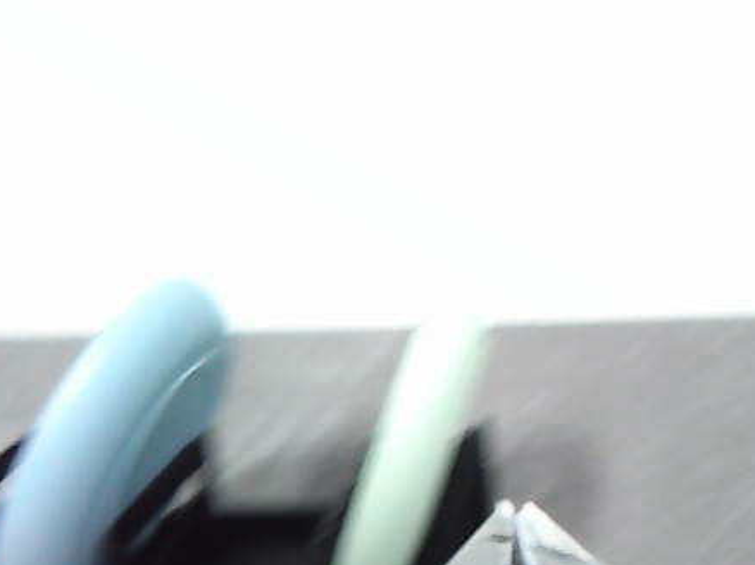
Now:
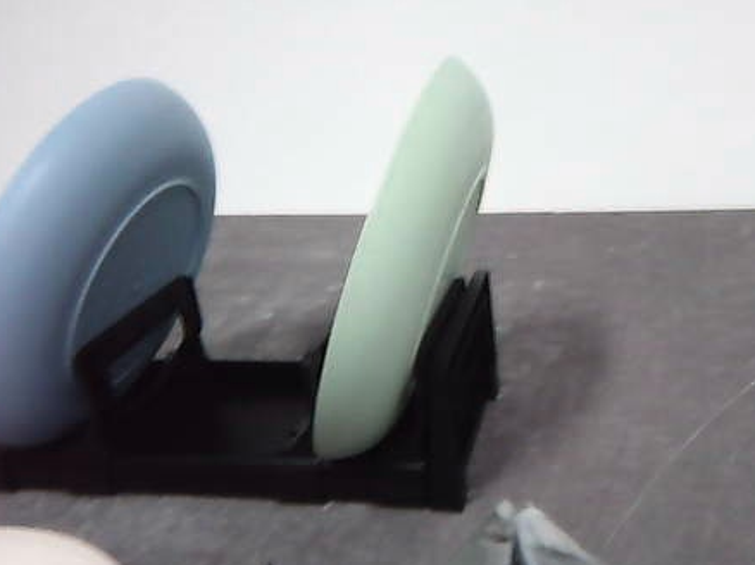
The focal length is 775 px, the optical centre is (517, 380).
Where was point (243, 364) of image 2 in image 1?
[257, 509]
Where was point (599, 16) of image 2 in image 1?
[577, 150]
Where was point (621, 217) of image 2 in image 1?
[606, 329]
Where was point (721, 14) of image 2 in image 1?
[690, 146]
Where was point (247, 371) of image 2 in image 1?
[260, 515]
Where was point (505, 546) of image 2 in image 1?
on the gripper
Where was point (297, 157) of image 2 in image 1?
[296, 280]
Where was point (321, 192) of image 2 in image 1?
[320, 310]
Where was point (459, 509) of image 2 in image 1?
out of view
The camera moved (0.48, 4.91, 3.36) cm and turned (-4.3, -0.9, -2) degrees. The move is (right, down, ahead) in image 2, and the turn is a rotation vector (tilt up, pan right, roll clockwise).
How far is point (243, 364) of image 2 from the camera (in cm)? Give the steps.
Same point in image 1: (257, 509)
Lens distortion: small
Corrected for the turn = (257, 509) rotated by (4.3, 0.9, 2) degrees = (270, 441)
Disparity in y = 441 - 364 = 77 px
Pixels from centre = 441 - 380 = 61 px
Depth = (focal length * move down - pixels from centre * move ahead) / disparity = (775 * 4.91 - 61 * 3.36) / 77 = (3805.25 - 204.96) / 77 = 3600.29 / 77 = 46.8 cm
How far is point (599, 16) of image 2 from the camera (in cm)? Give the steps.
Same point in image 1: (577, 150)
Lens distortion: small
Corrected for the turn = (577, 150) rotated by (4.3, 0.9, 2) degrees = (600, 87)
Disparity in y = 87 - 16 = 71 px
Pixels from centre = 87 - 380 = -293 px
Depth = (focal length * move down - pixels from centre * move ahead) / disparity = (775 * 4.91 - (-293) * 3.36) / 71 = (3805.25 - (-984.48)) / 71 = 4789.73 / 71 = 67.5 cm
